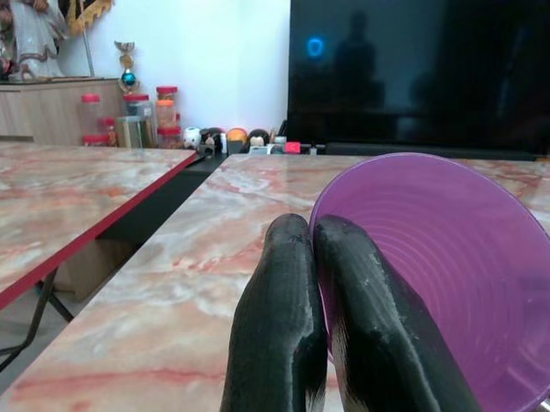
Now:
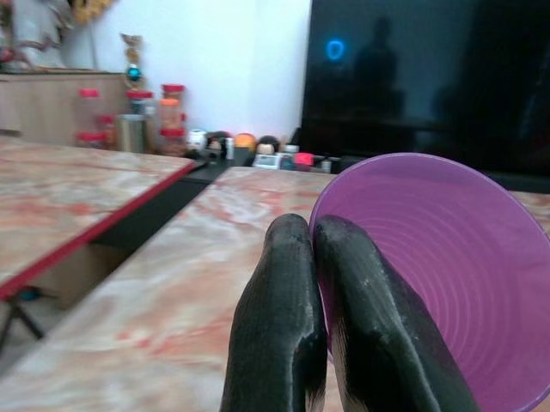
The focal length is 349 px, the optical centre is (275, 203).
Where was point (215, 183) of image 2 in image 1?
[218, 168]
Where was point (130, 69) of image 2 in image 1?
[124, 75]
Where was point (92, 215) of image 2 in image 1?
[122, 196]
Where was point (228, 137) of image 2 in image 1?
[221, 133]
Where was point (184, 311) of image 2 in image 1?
[213, 250]
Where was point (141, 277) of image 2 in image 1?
[175, 233]
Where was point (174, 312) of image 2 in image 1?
[206, 251]
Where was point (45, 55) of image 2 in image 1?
[45, 65]
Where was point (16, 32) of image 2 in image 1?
[19, 46]
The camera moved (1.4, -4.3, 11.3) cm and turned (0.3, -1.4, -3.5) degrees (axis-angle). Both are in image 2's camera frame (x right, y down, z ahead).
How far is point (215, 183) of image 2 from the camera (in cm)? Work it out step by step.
Same point in image 1: (218, 168)
Lens distortion: small
Without the rotation = (218, 168) rotated by (-0.3, 1.4, 3.5) degrees = (229, 167)
Shift in y = 167 - 183 = -16 px
Pixels from centre = 167 - 203 = -36 px
Depth = (focal length · move down - pixels from centre · move ahead) / shift = (349 · (-4.3) - (-36) · 11.3) / (-16) = (-1500.7 - (-406.8)) / (-16) = -1093.9 / (-16) = 68.4 cm
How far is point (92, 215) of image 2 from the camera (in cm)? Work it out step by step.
Same point in image 1: (122, 196)
Lens distortion: small
Without the rotation = (122, 196) rotated by (-0.3, 1.4, 3.5) degrees = (133, 189)
Shift in x = 133 - 92 = 41 px
Pixels from centre = 133 - 275 = -142 px
Depth = (focal length · move right - pixels from centre · move ahead) / shift = (349 · 1.4 - (-142) · 11.3) / 41 = (488.6 - (-1604.6)) / 41 = 2093.2 / 41 = 51.1 cm
